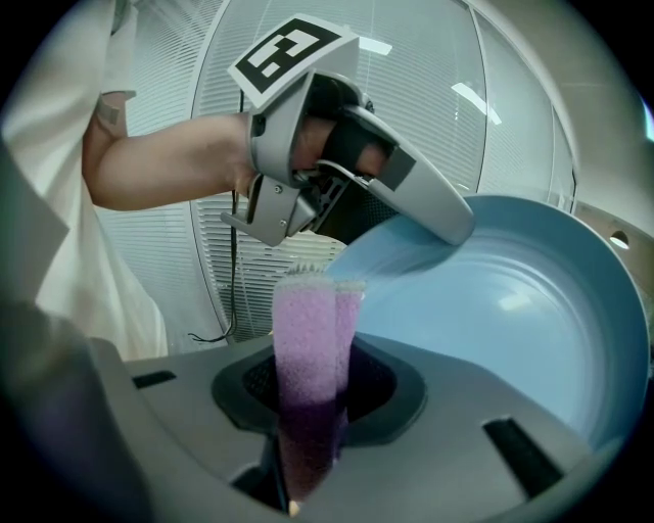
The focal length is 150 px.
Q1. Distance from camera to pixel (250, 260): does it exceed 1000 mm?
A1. No.

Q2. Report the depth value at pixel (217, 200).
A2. 44.6 cm.

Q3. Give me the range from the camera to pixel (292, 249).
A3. 55.0 cm.

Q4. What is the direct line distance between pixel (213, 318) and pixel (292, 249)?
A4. 57.8 cm.

